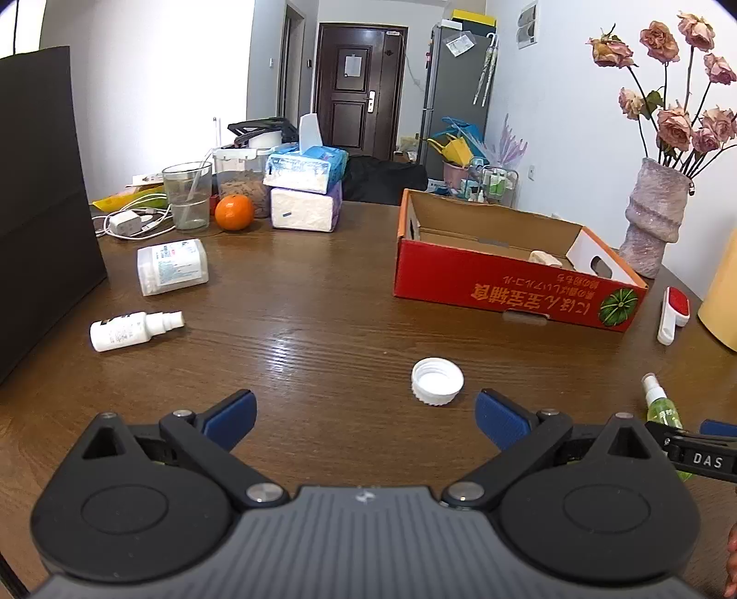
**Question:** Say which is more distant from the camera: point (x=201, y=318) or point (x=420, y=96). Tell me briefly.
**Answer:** My answer is point (x=420, y=96).

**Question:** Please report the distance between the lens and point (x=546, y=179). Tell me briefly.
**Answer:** Estimated at 1.55m.

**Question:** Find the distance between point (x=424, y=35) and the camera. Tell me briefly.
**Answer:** Somewhere near 3.41m.

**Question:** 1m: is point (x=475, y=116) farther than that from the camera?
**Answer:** yes

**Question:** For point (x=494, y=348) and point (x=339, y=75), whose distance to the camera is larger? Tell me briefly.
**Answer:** Looks like point (x=339, y=75).

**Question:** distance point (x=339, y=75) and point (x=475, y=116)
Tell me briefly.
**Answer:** Roughly 2.30m.

